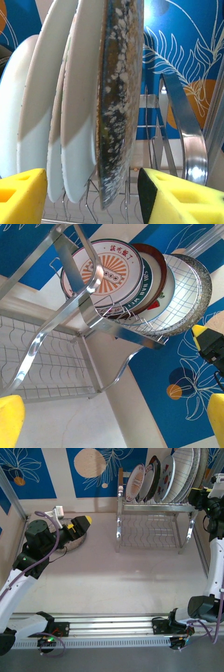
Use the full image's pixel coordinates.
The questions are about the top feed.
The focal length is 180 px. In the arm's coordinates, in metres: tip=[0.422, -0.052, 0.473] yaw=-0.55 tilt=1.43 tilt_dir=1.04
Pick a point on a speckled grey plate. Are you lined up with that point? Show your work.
Speckled grey plate: at (121, 93)
Going straight down, the gripper lands at: (95, 189)
Gap right in the image ≈ 0.019 m
Gap up in the image ≈ 0.021 m
Image right, in the arm's axes = (cos(yaw), sin(yaw)) = (cos(-0.55), sin(-0.55)) = (0.853, -0.523)
Image up, in the arm's axes = (-sin(yaw), cos(yaw)) = (0.523, 0.853)
Move = gap right * image right + gap up * image up = 0.019 * (0.853, -0.523) + 0.021 * (0.523, 0.853) = (0.027, 0.008) m
Target = tip + move = (0.422, -0.052) + (0.027, 0.008) = (0.449, -0.044) m
Distance to move = sqrt(0.027^2 + 0.008^2) = 0.028 m
Lined up (within 0.02 m)? 0.028 >= 0.02, so no
